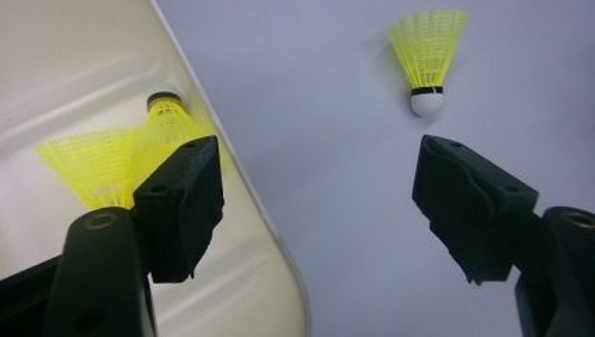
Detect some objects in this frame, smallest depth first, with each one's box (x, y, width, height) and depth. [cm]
yellow shuttlecock: [35, 129, 104, 80]; 19.5 cm
yellow shuttlecock: [129, 91, 77, 99]; 21.7 cm
yellow shuttlecock: [387, 10, 82, 107]; 24.6 cm
white plastic tray: [0, 0, 310, 337]; 25.3 cm

